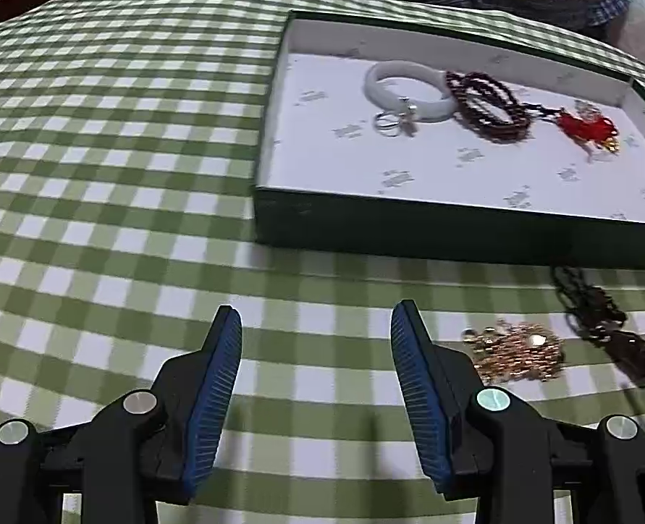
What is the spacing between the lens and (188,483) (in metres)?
0.069

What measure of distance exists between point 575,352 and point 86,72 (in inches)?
14.46

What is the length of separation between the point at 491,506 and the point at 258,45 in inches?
13.98

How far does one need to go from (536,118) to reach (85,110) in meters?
0.330

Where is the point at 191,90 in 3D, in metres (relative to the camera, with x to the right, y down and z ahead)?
(-0.090, -0.115, 0.277)

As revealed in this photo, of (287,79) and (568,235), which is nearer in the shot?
(568,235)

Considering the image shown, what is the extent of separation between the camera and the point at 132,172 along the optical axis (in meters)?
0.221

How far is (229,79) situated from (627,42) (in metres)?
1.795

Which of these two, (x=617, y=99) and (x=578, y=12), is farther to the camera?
(x=578, y=12)

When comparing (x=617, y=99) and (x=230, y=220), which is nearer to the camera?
(x=230, y=220)

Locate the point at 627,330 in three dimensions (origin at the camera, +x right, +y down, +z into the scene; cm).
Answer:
(15.5, 4.0, 18.7)

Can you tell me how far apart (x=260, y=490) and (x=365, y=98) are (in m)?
0.247

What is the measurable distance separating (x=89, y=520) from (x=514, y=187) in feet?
0.845

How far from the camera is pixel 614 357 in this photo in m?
0.176

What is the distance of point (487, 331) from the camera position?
0.181 m

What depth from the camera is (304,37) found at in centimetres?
31.4

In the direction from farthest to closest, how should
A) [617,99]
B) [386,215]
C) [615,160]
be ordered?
[617,99] > [615,160] > [386,215]

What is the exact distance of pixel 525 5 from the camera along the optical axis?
31.44 inches

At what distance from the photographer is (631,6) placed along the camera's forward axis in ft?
3.960

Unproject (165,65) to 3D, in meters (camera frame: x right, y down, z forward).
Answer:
(-0.120, -0.146, 0.297)

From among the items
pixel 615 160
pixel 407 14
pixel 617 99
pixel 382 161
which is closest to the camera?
pixel 382 161

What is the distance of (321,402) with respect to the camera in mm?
157

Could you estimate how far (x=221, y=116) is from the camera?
26.1cm
